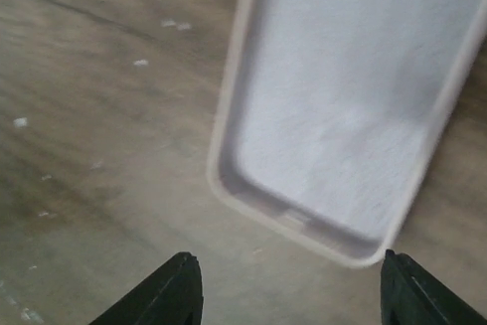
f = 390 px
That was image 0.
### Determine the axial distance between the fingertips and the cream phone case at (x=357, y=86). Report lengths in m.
Around 0.056 m forward.

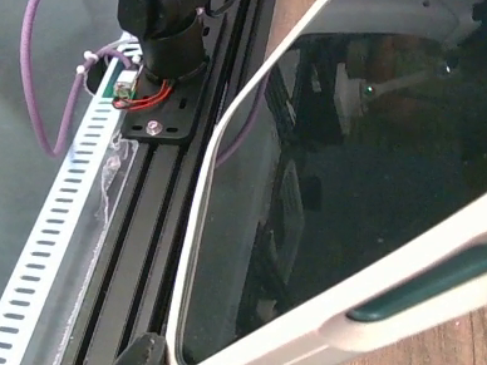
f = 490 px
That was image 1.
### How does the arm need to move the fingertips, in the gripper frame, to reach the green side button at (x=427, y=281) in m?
Shift 0.021 m right, 0.042 m up and 0.031 m back.

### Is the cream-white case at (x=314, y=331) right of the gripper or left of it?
It's right for the cream-white case at (x=314, y=331).

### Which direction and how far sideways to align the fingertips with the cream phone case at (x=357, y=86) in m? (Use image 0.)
0.022 m right, approximately.

